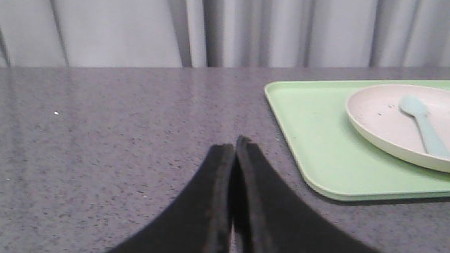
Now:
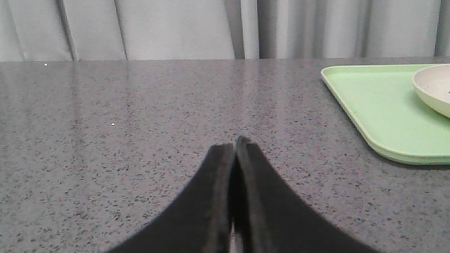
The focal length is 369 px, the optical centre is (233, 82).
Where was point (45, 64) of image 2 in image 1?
out of view
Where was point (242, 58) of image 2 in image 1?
[189, 66]
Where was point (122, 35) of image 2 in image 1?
[61, 39]
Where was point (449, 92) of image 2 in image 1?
[379, 114]
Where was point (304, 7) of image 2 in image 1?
[251, 16]
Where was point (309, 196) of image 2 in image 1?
hidden
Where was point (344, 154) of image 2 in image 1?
hidden
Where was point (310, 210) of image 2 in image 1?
on the gripper
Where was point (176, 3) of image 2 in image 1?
[119, 9]
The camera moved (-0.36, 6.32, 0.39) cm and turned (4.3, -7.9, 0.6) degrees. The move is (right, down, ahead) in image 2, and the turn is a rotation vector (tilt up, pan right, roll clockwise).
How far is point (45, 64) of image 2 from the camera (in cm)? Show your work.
Same point in image 1: out of view, so can't triangulate
Estimated depth ≈ 65.9 cm
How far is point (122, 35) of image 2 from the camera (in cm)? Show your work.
Same point in image 1: (61, 39)
Lens distortion: small
With the camera's turn undone = (61, 39) rotated by (-4.3, 7.9, -0.6) degrees = (120, 70)
Shift in y = 70 − 35 = 35 px
Pixels from centre = 70 − 82 = -12 px
Depth = (focal length × move down − pixels from centre × move ahead) ÷ shift = (369 × 6.32 − (-12) × 0.39) ÷ 35 = (2332.08 − (-4.68)) ÷ 35 = 2336.76 ÷ 35 = 66.8 cm
